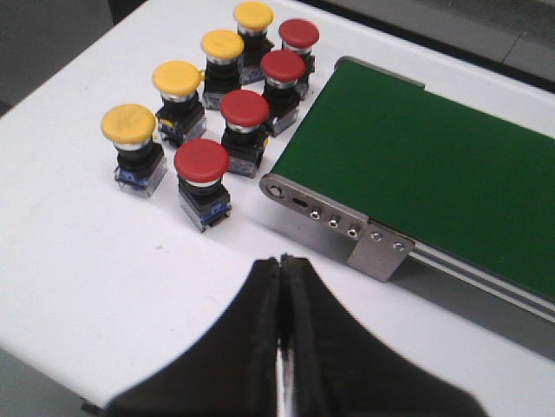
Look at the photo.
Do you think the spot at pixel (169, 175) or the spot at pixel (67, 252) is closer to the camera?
the spot at pixel (67, 252)
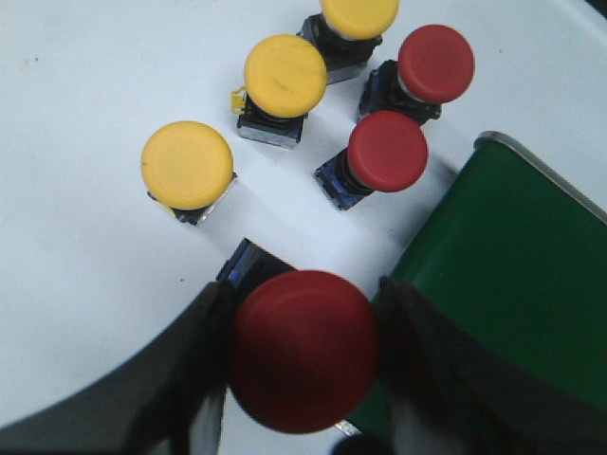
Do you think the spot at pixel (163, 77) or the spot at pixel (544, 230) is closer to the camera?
the spot at pixel (544, 230)
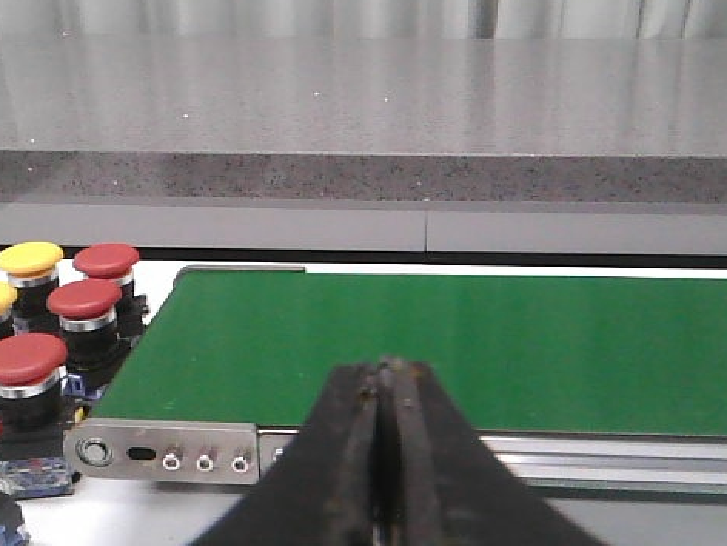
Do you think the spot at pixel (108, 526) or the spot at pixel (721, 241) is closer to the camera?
the spot at pixel (108, 526)
